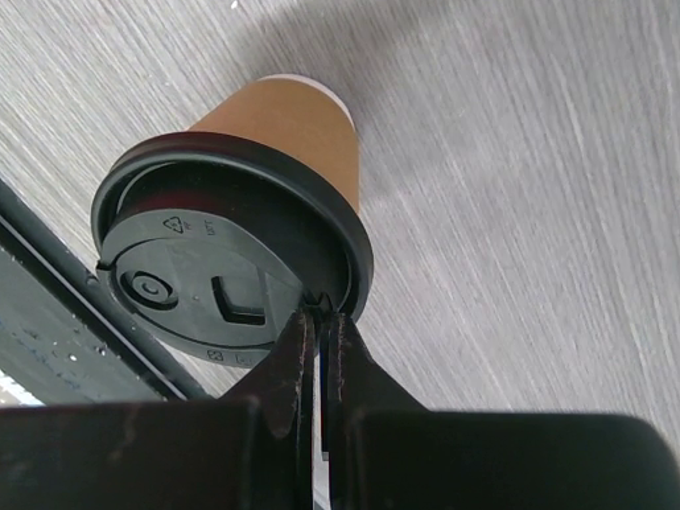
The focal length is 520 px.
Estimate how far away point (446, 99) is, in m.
0.221
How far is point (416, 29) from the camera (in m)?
0.205
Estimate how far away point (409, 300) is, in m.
0.298
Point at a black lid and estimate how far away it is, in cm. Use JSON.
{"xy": [221, 234], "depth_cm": 13.3}
